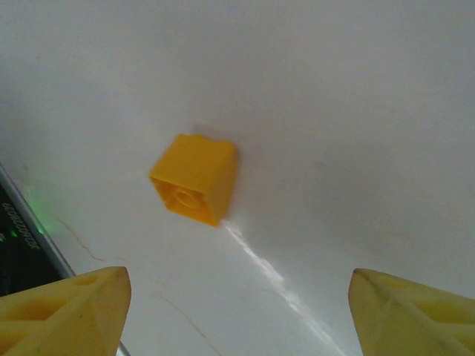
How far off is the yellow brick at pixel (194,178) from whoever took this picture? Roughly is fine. The z-distance from the camera to the yellow brick at pixel (194,178) is 0.13 meters.
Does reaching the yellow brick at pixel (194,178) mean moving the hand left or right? Relative to the gripper, the yellow brick at pixel (194,178) is on the left.
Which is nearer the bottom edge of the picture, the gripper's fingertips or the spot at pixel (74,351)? The spot at pixel (74,351) is nearer the bottom of the picture than the gripper's fingertips.
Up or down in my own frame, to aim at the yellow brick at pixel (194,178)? To line up on the yellow brick at pixel (194,178), the camera view shows the gripper should go up.
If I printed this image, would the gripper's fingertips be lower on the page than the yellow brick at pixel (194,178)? Yes.
